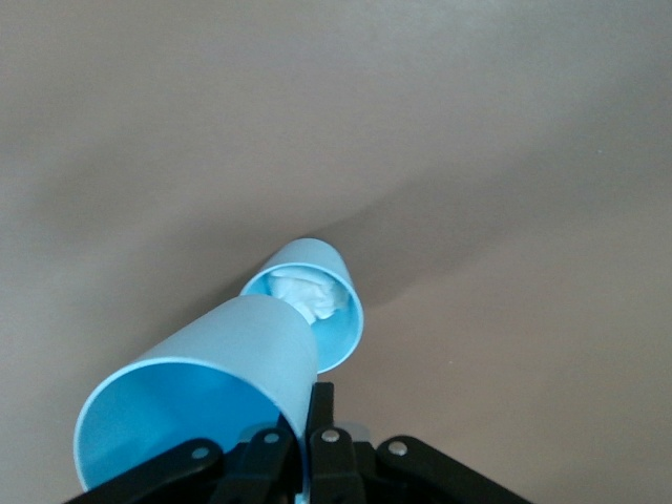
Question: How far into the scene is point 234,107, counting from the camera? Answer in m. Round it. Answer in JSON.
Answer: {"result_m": 0.28}

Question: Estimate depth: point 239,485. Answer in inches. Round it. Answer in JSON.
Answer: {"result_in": 4}

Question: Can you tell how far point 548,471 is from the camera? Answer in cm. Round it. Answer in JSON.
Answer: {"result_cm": 38}

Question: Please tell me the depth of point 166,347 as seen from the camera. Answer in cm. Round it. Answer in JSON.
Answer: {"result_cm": 13}

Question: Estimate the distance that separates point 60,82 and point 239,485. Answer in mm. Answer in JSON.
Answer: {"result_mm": 300}

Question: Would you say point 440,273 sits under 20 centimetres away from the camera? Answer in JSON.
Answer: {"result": false}

